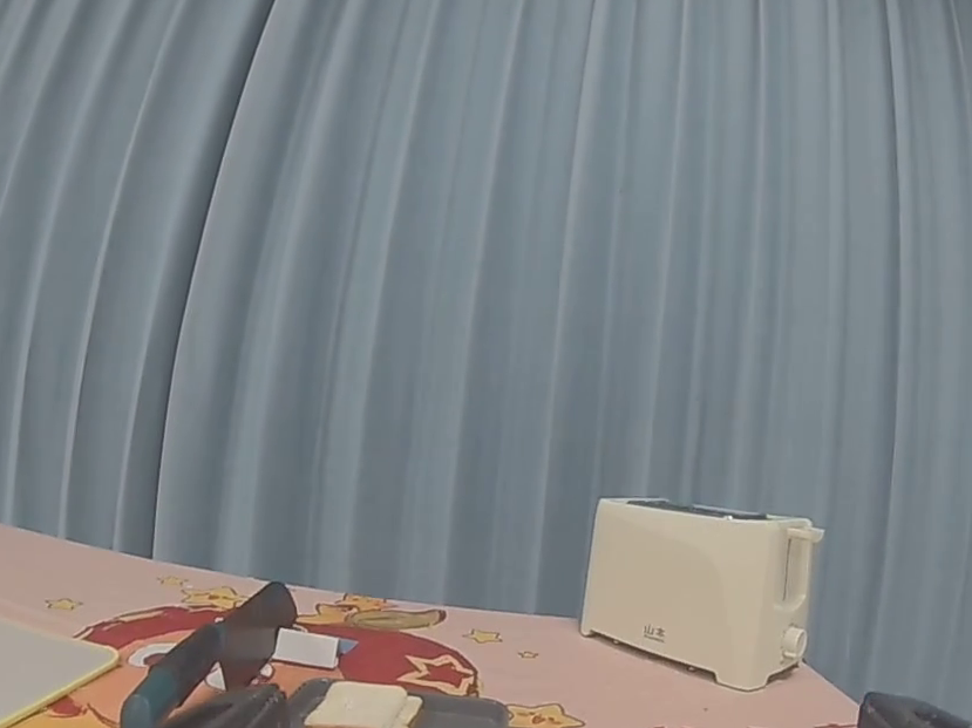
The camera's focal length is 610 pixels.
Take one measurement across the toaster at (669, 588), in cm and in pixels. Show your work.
Actual size: about 23.9 cm
Edges: (588, 577), (809, 609)
Size in pixels = sqrt((809 - 588)^2 + (609 - 577)^2) = 223 px
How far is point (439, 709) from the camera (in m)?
0.416
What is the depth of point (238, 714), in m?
0.078
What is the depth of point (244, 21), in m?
1.235
